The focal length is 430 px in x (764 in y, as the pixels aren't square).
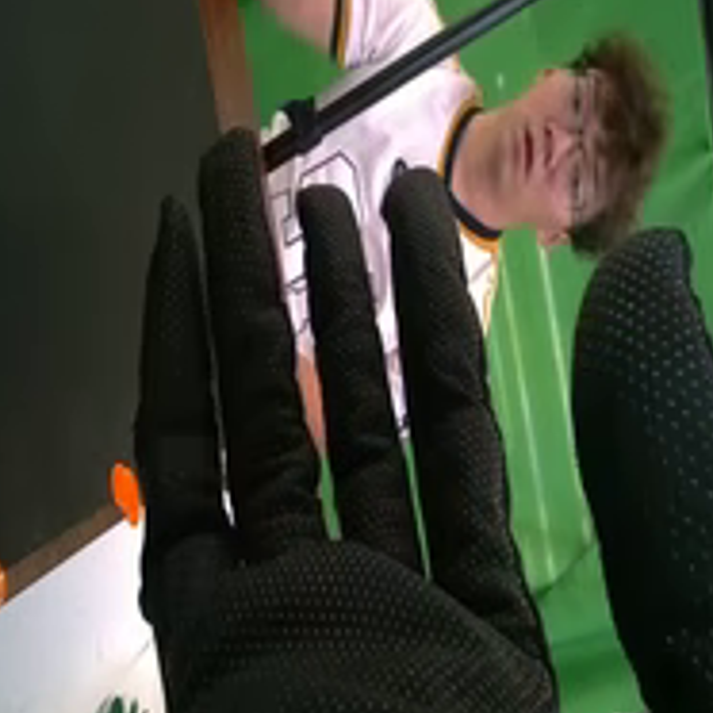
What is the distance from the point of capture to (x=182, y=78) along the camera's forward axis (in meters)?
0.37

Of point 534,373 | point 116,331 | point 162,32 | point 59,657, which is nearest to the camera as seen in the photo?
point 59,657

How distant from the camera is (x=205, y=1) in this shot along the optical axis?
448mm

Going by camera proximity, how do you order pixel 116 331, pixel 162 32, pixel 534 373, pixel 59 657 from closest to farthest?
pixel 59 657 → pixel 116 331 → pixel 162 32 → pixel 534 373

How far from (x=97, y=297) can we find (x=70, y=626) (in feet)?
0.32

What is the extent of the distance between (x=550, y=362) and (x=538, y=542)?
0.995 ft

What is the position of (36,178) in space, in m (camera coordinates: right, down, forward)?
(-0.153, -0.048, 0.201)

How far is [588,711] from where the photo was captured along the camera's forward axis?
1273 millimetres

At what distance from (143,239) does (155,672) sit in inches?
5.90

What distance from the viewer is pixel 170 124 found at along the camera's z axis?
1.096 feet

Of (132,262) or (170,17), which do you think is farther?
(170,17)

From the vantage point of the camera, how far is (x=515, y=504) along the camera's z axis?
1.29 m

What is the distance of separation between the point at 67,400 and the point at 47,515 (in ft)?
0.11

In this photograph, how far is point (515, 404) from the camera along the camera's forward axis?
4.295 feet

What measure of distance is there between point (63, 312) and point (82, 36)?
4.20 inches

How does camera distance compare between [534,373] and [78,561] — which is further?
[534,373]

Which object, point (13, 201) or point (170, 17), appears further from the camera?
point (170, 17)

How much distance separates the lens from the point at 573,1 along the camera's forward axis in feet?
4.34

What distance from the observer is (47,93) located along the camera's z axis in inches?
8.54

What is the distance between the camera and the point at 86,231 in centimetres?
22.6

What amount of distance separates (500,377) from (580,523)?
1.103ft

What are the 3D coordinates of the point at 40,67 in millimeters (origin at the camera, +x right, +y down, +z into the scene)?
(-160, -83, 214)

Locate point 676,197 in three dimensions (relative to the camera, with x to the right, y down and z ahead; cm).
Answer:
(91.7, -25.6, 127.0)
